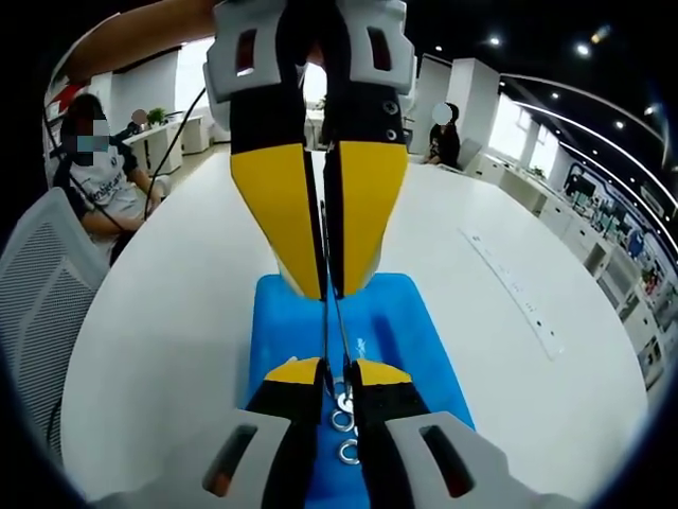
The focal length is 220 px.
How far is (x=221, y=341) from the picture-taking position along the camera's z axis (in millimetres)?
162

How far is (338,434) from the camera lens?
12.0 centimetres

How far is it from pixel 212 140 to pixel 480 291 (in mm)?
5005

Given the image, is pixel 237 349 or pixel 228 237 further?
pixel 228 237

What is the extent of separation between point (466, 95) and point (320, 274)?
4542 millimetres

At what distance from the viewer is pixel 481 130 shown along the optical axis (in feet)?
10.381

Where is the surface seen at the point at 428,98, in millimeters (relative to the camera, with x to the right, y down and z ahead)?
(1731, -3193, 3350)

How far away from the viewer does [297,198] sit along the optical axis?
0.058 m

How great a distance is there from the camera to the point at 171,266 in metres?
0.213

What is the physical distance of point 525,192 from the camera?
2132mm

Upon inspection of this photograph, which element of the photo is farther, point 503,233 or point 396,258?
point 503,233

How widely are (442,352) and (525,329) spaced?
19.8 centimetres

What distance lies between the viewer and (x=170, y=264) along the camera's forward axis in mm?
214

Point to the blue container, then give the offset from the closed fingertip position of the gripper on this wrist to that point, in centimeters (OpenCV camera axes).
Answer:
(424,351), offset (5.5, 0.4, 1.7)

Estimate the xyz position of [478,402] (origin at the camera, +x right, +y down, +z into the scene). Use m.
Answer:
(0.123, 0.128, 0.142)

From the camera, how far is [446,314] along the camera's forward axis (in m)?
0.221

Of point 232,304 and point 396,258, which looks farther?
point 396,258

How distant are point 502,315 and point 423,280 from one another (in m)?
0.121
